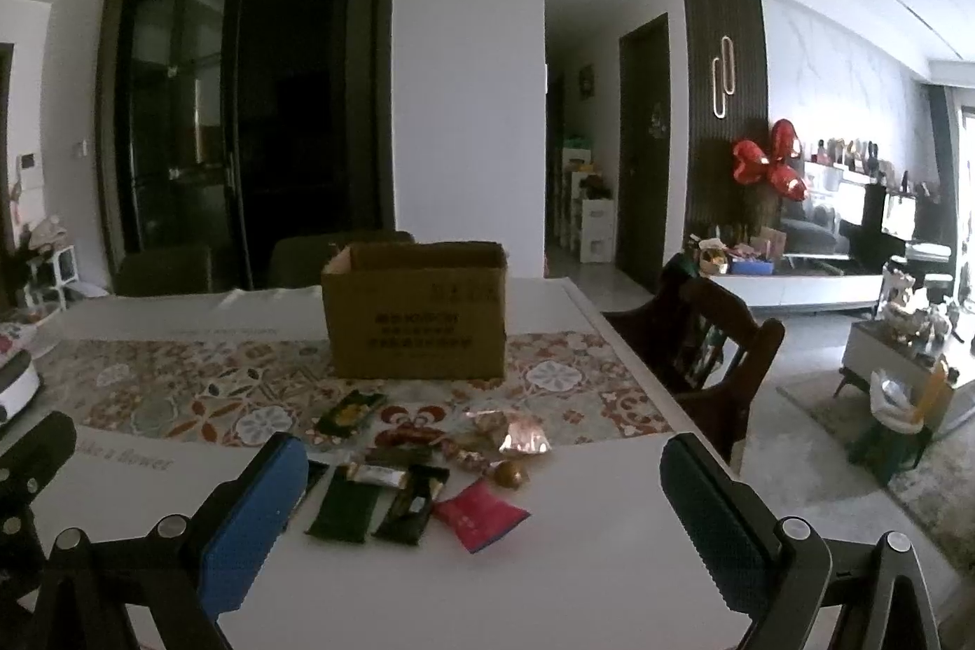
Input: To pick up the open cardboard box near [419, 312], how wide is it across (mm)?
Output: In reality, the open cardboard box near [419, 312] is 227 mm wide.
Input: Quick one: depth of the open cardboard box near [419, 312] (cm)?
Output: The open cardboard box near [419, 312] is at a depth of 52.0 cm.
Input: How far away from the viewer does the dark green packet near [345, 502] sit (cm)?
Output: Looking through the camera, the dark green packet near [345, 502] is about 33.5 cm away.
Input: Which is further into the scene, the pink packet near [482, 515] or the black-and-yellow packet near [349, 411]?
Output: Comparing how far the pink packet near [482, 515] and the black-and-yellow packet near [349, 411] are from the camera, the farther is the black-and-yellow packet.
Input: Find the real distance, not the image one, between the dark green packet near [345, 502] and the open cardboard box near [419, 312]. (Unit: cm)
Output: The actual distance between the dark green packet near [345, 502] and the open cardboard box near [419, 312] is close to 25.1 cm.
